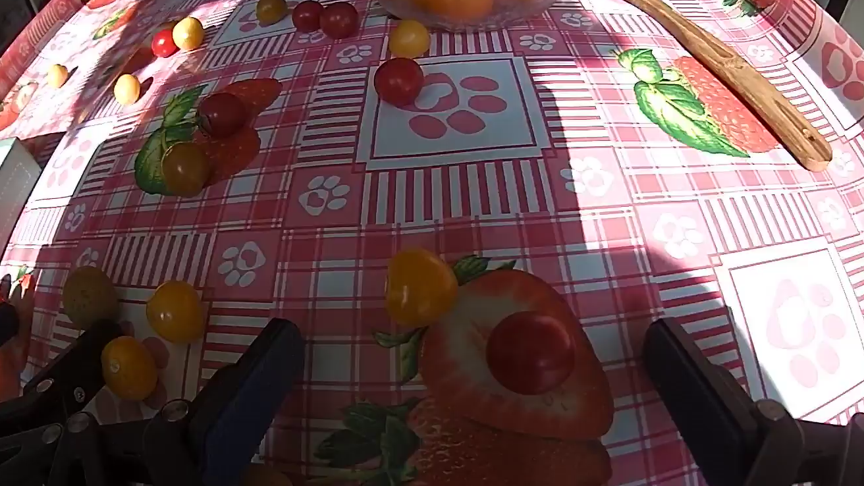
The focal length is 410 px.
Using depth, how far is the yellow cherry tomato at x=421, y=283 from the red cherry tomato at x=531, y=355? Measure in centimetres. Just the number. 3.4
Depth reading at the red cherry tomato at x=531, y=355? Measure in centimetres. Just the number. 9.1
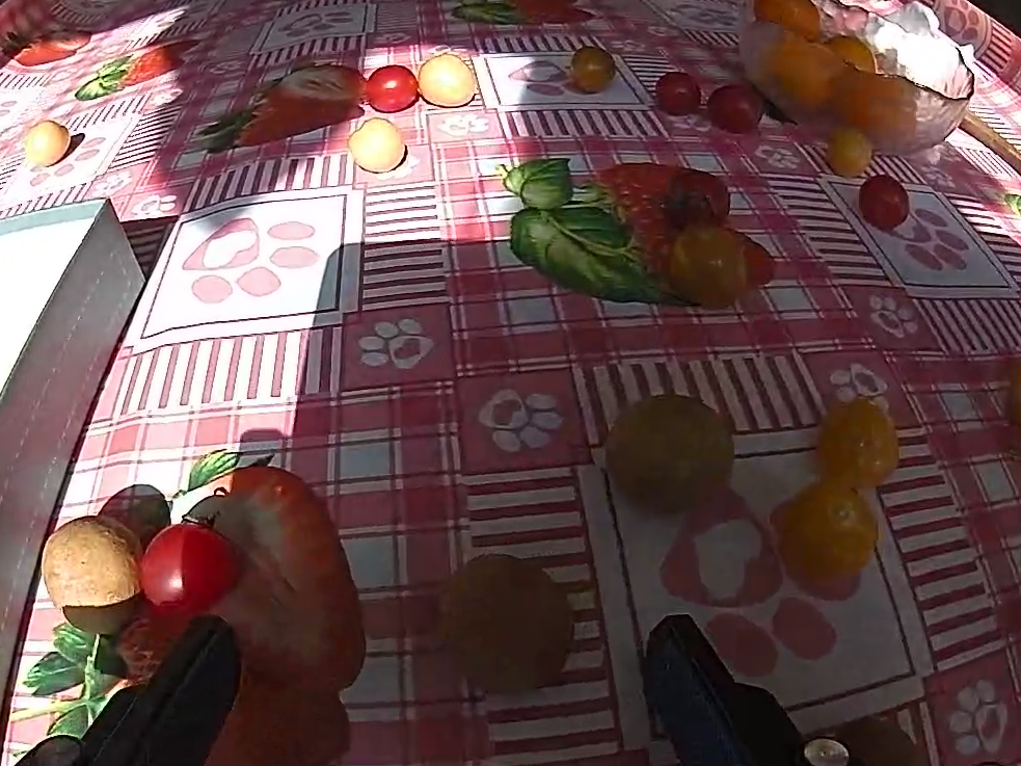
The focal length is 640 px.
Using depth, how far is the brown fruit at x=507, y=622 from the dull yellow-brown round fruit at x=669, y=448? Measure in centimetres. Just the number. 4.7
Depth reading at the dull yellow-brown round fruit at x=669, y=448? Measure in centimetres. Just the number. 12.1
